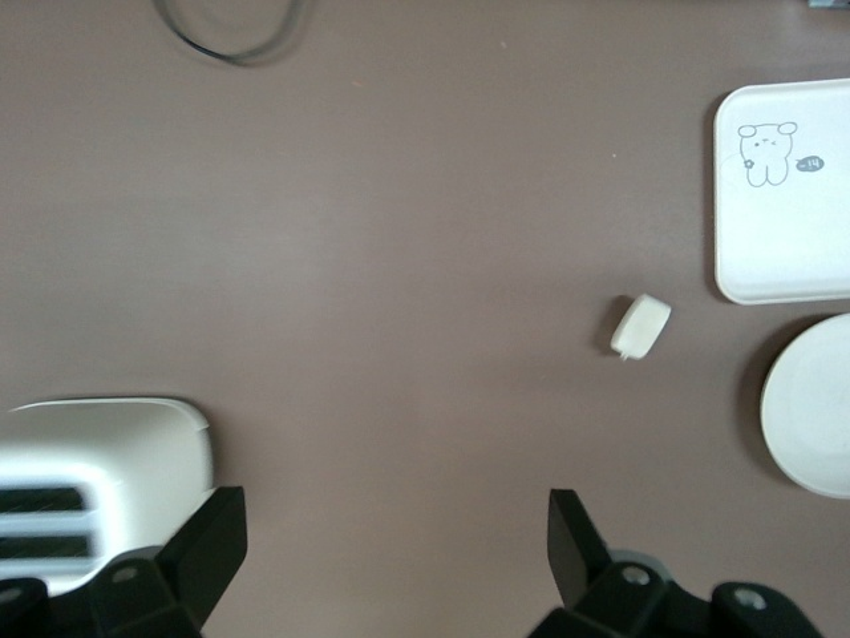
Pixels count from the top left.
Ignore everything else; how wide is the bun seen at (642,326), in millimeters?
40 millimeters
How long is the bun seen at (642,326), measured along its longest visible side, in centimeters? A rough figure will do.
7 centimeters
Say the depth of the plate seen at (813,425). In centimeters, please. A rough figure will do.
56 centimeters
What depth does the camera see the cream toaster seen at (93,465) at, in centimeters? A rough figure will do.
41 centimeters
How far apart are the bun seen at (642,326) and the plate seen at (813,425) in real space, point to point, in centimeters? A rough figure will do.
24 centimeters
